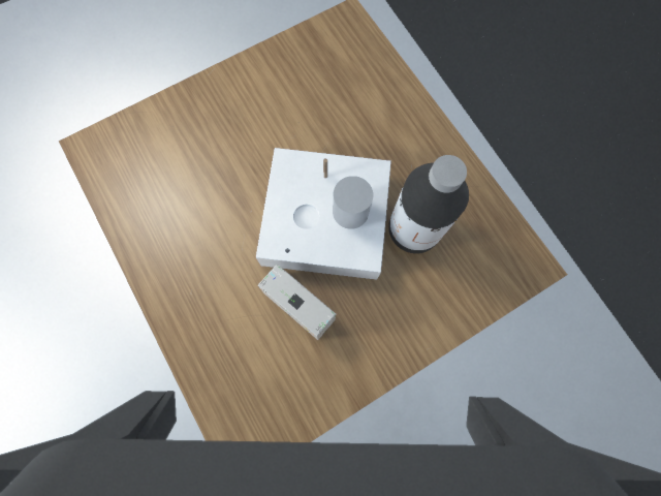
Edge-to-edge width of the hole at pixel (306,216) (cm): 3 cm
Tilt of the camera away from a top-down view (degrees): 16 deg
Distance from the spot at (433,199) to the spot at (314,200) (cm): 15 cm
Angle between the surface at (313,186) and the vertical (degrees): 90 deg
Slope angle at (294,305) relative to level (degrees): 0 deg
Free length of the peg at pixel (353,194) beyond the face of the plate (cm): 5 cm
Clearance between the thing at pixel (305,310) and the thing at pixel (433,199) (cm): 11 cm
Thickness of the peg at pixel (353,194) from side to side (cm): 4 cm
